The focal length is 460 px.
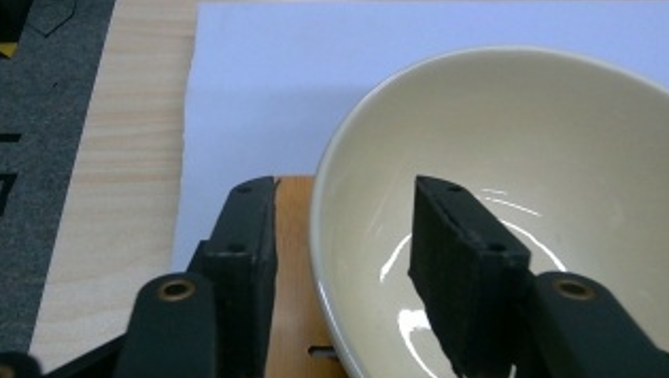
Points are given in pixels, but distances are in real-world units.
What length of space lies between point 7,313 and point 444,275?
0.918 meters

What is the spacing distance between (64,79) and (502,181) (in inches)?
44.27

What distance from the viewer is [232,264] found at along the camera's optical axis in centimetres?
7.3

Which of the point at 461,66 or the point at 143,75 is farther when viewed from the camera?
the point at 143,75

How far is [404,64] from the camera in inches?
8.98

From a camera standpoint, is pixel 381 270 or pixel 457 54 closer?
pixel 457 54

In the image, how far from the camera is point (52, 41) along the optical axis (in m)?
1.077

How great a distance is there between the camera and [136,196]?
20.0 centimetres

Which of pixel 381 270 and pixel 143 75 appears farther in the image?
pixel 143 75

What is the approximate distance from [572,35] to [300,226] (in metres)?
0.182

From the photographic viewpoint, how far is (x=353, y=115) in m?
0.120

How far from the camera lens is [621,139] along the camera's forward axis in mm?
145

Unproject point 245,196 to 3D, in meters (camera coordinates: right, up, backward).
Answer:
(-0.019, -0.002, -0.094)

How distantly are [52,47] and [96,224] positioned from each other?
1.111 m

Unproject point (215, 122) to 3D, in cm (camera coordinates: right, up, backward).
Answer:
(-5.3, 3.0, -20.1)

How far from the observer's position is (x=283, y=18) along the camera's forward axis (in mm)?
238

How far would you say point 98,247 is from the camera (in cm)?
18.8
